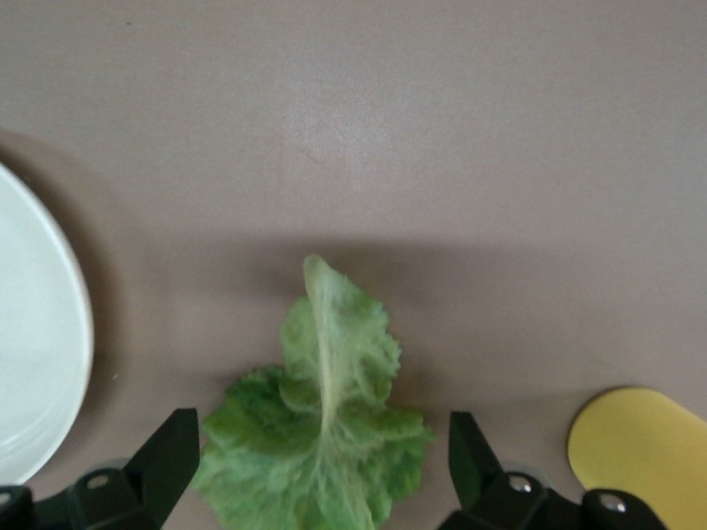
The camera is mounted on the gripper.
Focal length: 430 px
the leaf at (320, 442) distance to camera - 0.208 m
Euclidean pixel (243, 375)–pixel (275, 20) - 0.175 m
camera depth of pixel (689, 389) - 0.221 m
